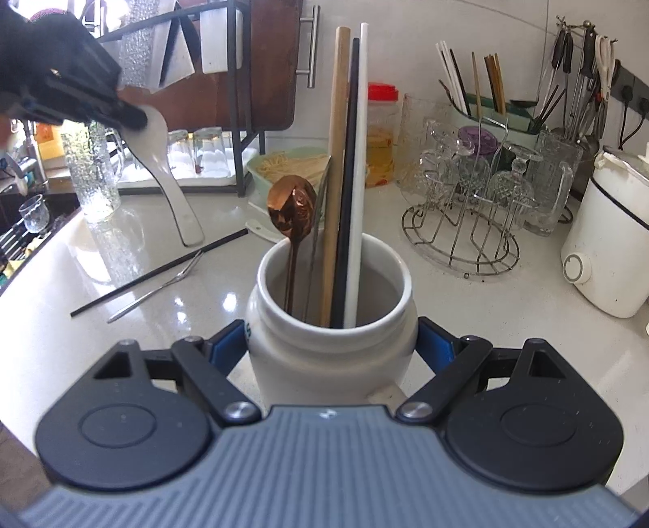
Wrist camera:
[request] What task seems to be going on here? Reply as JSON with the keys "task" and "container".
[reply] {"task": "putting utensils into a container", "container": "white jar"}
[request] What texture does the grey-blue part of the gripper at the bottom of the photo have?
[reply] It has a ribbed surface with parallel raised lines.
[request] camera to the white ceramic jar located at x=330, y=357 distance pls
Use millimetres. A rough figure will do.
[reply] approx. 100 mm
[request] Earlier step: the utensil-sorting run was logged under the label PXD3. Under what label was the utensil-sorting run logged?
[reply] The run was logged under the label PXD3.
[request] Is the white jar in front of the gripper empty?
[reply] No, it holds utensils.
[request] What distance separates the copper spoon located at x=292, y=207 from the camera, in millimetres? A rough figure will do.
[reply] approx. 126 mm
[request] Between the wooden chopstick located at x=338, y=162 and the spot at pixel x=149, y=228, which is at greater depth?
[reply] the spot at pixel x=149, y=228
